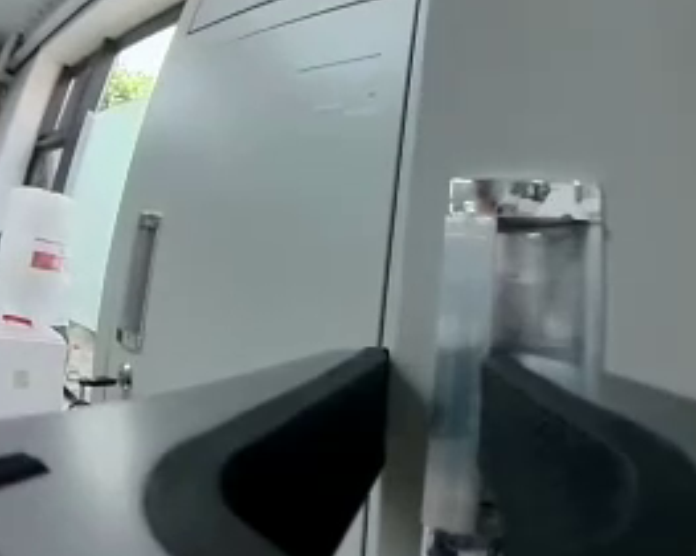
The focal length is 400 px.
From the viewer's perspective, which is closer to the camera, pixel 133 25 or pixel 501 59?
pixel 501 59

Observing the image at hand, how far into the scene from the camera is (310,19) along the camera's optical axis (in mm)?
242

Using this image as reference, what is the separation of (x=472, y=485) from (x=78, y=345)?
239.6cm

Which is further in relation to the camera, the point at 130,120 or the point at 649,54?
the point at 130,120

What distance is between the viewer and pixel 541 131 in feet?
0.343

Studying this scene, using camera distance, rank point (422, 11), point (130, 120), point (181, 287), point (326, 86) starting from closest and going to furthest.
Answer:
point (422, 11) → point (326, 86) → point (181, 287) → point (130, 120)

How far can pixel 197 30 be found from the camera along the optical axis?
0.332m

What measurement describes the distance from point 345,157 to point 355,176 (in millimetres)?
14

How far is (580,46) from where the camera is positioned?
98mm

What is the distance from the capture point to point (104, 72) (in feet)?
8.142

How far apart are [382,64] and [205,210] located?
0.158 m

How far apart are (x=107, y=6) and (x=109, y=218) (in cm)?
135.4

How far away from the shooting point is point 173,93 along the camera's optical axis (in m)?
0.332

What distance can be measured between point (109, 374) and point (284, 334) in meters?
0.206

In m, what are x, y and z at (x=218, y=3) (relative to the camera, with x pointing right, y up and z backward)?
(-0.135, 0.247, -0.320)

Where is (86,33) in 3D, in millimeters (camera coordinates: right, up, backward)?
(-1994, 1592, -2371)

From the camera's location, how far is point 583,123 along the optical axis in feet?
0.329

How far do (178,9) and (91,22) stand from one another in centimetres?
83.9

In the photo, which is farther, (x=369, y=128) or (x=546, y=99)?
(x=369, y=128)

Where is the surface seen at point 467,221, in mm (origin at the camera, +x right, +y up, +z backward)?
(34, 15, -111)

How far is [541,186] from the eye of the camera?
105 mm

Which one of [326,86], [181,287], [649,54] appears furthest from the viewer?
[181,287]

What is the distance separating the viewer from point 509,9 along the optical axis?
0.104 meters
